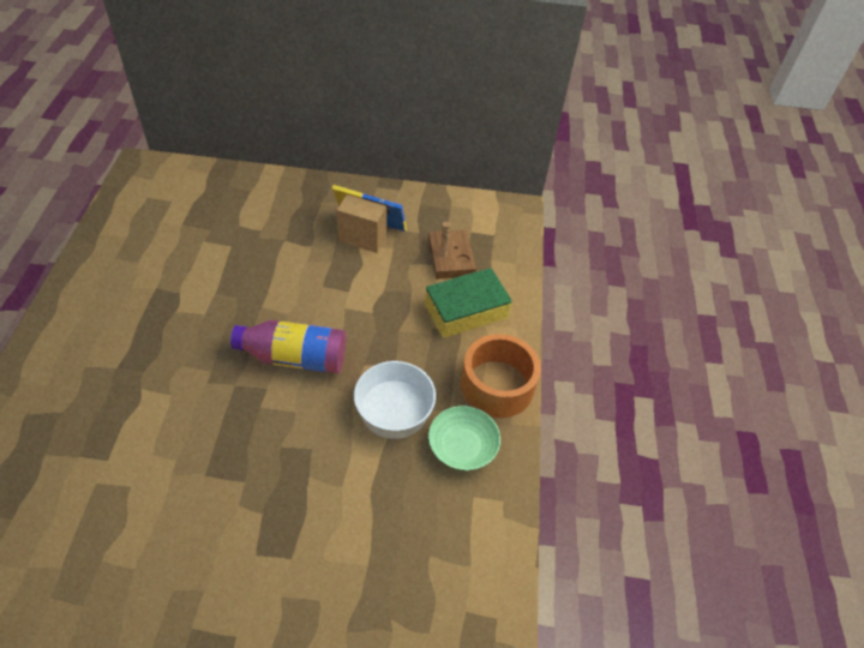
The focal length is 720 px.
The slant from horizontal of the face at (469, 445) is 0°.
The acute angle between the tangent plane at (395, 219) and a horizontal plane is 71°.
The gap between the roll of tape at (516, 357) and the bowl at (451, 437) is 0.4 inches.
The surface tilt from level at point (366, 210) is 0°.
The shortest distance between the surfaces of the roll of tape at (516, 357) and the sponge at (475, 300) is 1.8 inches.
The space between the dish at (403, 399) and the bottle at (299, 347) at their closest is 1.3 inches.
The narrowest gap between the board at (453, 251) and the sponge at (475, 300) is 0.8 inches.
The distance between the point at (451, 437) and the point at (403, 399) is 3.1 inches.
